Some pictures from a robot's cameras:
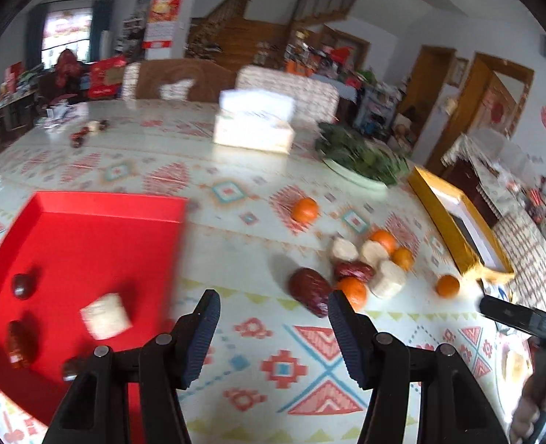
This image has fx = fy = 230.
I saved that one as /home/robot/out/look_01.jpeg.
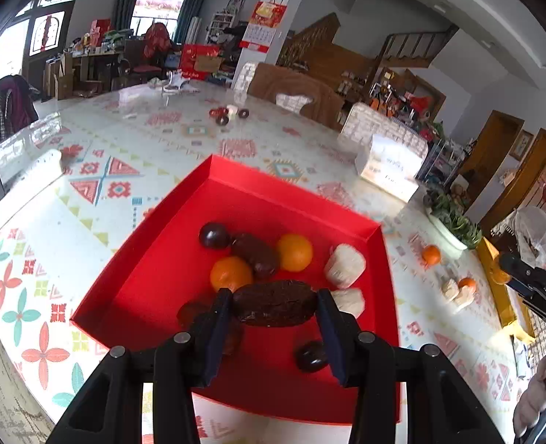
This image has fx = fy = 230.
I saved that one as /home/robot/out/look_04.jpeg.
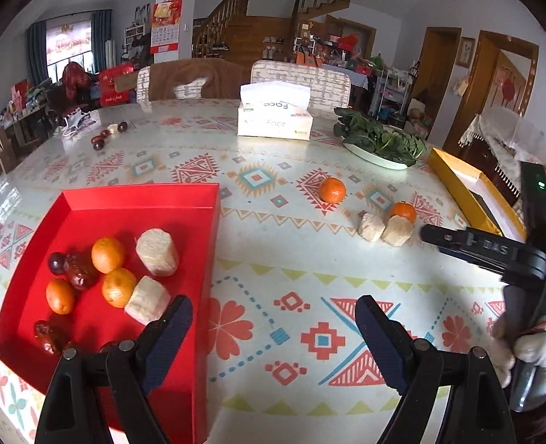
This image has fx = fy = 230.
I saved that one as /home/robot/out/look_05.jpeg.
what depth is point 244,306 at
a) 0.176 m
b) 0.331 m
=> a) 0.176 m
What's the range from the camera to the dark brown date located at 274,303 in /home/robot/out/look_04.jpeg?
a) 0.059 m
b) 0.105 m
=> b) 0.105 m
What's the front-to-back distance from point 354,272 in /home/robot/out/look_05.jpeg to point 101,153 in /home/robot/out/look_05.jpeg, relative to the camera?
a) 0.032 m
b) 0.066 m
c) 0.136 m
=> c) 0.136 m
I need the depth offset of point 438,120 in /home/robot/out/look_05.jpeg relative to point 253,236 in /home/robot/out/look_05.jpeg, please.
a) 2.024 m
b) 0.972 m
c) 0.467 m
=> a) 2.024 m
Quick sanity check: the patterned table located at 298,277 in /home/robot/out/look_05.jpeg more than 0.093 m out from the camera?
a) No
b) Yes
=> b) Yes
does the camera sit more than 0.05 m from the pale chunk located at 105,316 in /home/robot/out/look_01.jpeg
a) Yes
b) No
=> a) Yes
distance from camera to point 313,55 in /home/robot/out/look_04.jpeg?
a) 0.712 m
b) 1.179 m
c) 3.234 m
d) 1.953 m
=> c) 3.234 m
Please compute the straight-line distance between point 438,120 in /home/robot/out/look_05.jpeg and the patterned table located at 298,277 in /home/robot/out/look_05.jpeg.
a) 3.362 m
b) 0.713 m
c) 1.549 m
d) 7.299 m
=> a) 3.362 m
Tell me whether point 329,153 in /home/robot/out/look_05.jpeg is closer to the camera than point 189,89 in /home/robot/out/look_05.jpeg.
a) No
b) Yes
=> b) Yes
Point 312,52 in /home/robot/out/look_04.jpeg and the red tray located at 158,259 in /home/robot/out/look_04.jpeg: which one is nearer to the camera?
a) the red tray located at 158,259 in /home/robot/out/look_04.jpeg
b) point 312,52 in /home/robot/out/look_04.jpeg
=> a) the red tray located at 158,259 in /home/robot/out/look_04.jpeg
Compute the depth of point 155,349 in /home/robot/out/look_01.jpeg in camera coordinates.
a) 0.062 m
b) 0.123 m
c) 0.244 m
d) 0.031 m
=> a) 0.062 m
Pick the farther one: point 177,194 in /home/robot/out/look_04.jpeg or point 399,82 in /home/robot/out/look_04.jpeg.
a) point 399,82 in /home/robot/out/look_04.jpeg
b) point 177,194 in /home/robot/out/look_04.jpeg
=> a) point 399,82 in /home/robot/out/look_04.jpeg
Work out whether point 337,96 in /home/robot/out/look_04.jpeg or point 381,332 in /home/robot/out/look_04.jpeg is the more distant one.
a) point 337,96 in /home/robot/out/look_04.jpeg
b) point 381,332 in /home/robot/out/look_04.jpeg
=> a) point 337,96 in /home/robot/out/look_04.jpeg
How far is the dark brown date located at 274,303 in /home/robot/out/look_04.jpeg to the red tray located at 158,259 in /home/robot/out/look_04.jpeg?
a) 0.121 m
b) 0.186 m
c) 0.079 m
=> a) 0.121 m
